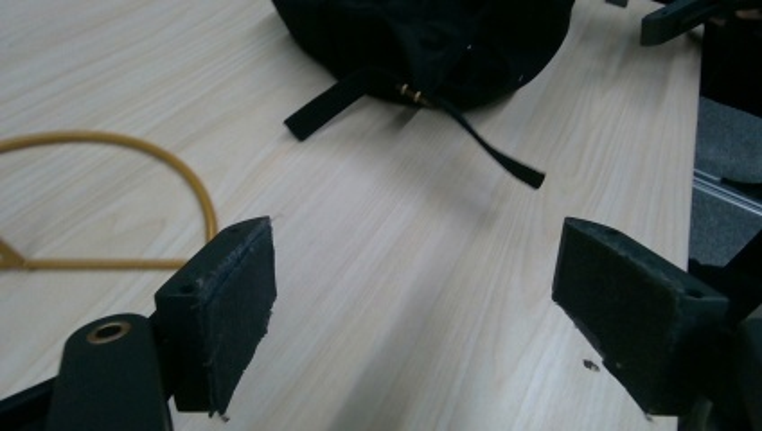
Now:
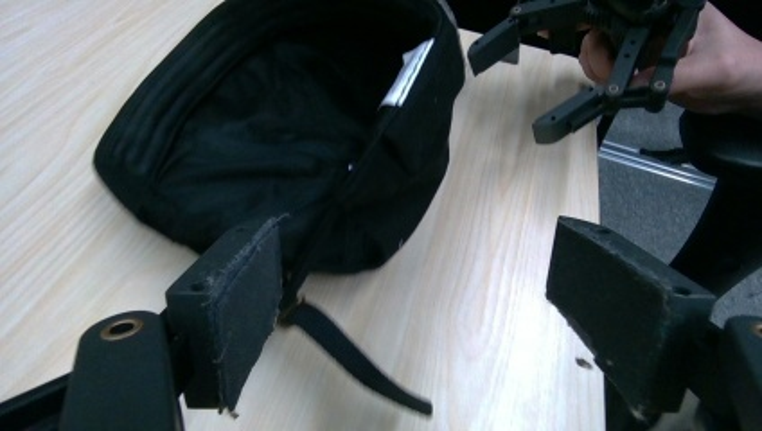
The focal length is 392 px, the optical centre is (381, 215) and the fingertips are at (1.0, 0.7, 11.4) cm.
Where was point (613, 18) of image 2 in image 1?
out of view
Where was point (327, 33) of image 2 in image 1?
out of view
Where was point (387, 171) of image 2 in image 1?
out of view
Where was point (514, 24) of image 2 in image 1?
out of view
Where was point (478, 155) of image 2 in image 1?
[582, 63]
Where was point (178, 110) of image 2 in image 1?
out of view
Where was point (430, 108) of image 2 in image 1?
out of view
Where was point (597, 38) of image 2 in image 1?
out of view
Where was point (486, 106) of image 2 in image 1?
[592, 32]
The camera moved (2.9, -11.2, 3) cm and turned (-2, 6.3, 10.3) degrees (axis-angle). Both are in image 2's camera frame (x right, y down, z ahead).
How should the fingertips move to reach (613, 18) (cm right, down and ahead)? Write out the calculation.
Match in image 1: out of view, so can't triangulate
Estimated depth ≈ 24.6 cm
Right of the camera ≈ 14.8 cm
Down from the camera ≈ -12.5 cm
Offset = (right, down, depth) - fingertips = (14.8, -12.5, 24.6) - (1.0, 0.7, 11.4) = (13.8, -13.2, 13.2) cm
If I closed now, would that point be between the fingertips? no
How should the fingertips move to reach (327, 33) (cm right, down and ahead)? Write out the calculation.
Match in image 1: out of view, so can't triangulate
Estimated depth ≈ 26.2 cm
Right of the camera = (x - centre x) × depth / focal length = (327 - 381) × 26.2 / 392 = -3.6 cm
Down from the camera = (y - centre y) × depth / focal length = (33 - 215) × 26.2 / 392 = -12.2 cm
Offset = (right, down, depth) - fingertips = (-3.6, -12.2, 26.2) - (1.0, 0.7, 11.4) = (-4.6, -12.9, 14.8) cm
If I closed now, would that point be between the fingertips? no
